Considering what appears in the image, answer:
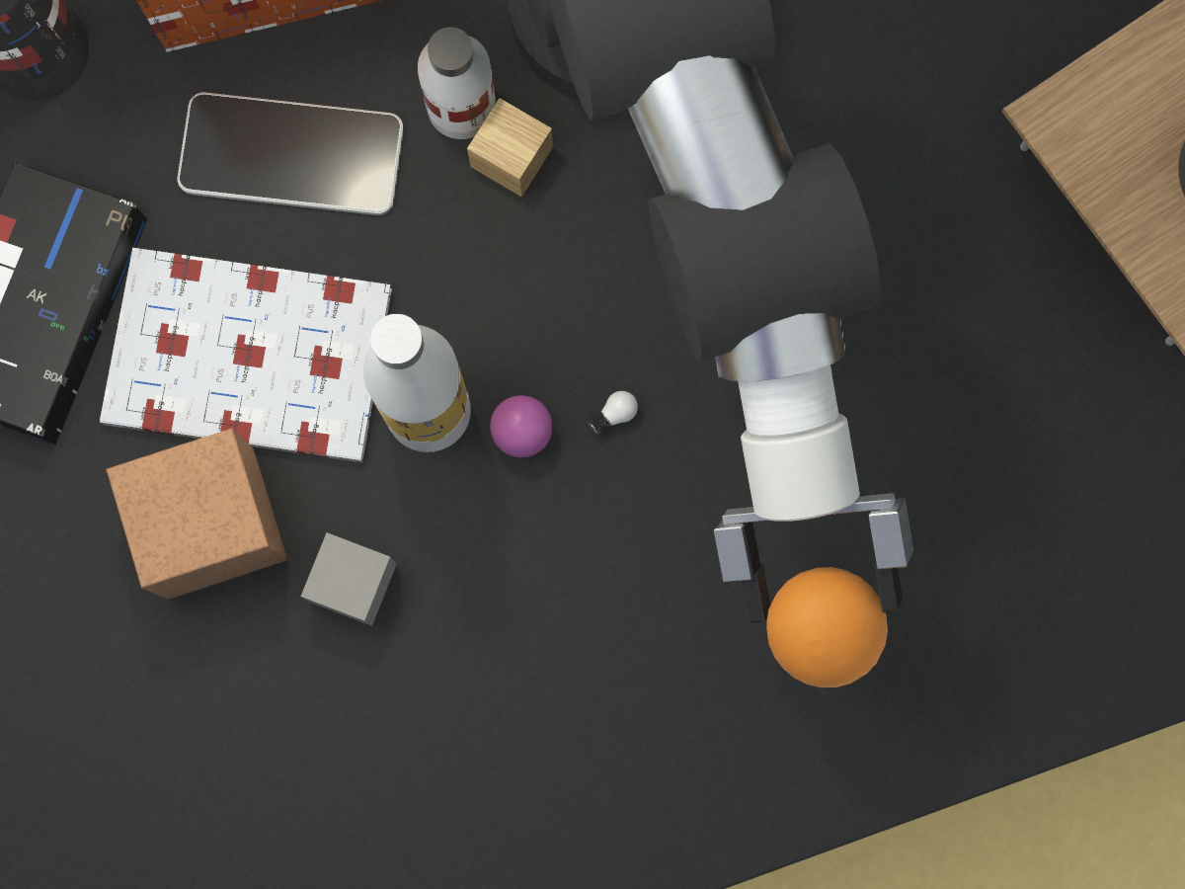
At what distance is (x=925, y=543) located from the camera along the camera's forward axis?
1.403 m

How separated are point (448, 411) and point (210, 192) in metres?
0.268

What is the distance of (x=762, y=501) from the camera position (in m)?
1.261

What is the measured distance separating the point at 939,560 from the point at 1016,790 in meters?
0.732

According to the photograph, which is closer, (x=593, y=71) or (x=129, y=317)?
(x=593, y=71)

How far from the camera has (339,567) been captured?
1.355 meters

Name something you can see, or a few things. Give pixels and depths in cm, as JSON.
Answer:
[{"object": "box", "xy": [197, 515], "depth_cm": 132.1}, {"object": "block", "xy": [510, 147], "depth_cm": 140.6}]

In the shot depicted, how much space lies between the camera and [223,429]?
1.404 meters

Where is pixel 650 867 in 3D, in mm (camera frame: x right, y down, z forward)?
(39, 286, 1367)

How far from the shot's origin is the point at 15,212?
1.400 metres

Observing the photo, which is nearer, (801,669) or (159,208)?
(801,669)

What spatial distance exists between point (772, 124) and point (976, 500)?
0.344m

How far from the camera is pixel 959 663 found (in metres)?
1.390

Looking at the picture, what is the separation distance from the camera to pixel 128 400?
1408 mm

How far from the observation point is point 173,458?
4.354ft

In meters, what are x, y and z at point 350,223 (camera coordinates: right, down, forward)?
(-0.173, -0.157, 1.442)

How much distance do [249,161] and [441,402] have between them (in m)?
0.282

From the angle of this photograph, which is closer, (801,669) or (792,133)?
(801,669)
